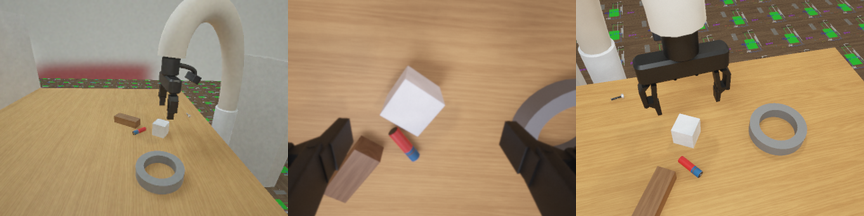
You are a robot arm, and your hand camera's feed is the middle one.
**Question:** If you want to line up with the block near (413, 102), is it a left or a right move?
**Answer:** Left

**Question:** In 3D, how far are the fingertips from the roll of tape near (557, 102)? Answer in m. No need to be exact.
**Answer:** 0.15 m

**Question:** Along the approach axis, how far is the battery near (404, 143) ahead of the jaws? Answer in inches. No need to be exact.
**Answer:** 3 in

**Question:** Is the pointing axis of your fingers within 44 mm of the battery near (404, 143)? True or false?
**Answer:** False

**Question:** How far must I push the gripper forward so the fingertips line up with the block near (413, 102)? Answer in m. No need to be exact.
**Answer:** 0.04 m

